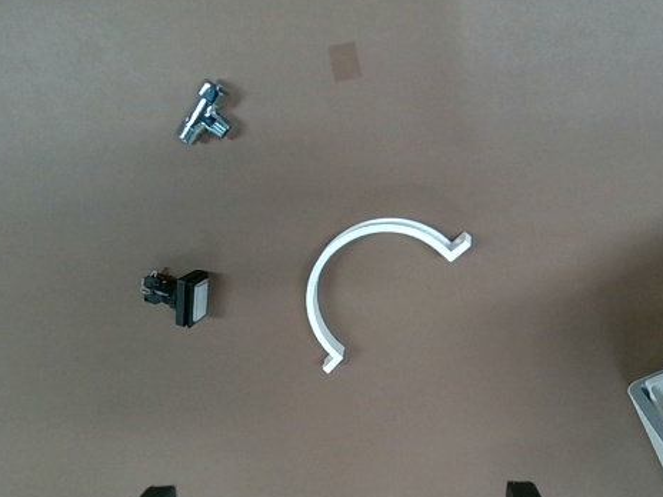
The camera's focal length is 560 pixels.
Camera distance of pixel 70,166?

~21.9 inches

Estimate depth: the small black-white switch at 182,297.

~21.7 inches

Estimate depth: pixel 586,119.

~18.9 inches

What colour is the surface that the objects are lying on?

The surface is brown.

Does the camera see pixel 372,420 from a shorter distance than pixel 317,63? (yes/no)

No

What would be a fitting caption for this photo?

A few small hardware parts lie spread out on a plain brown surface.

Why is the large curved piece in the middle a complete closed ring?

It isn't; it's an open arc.

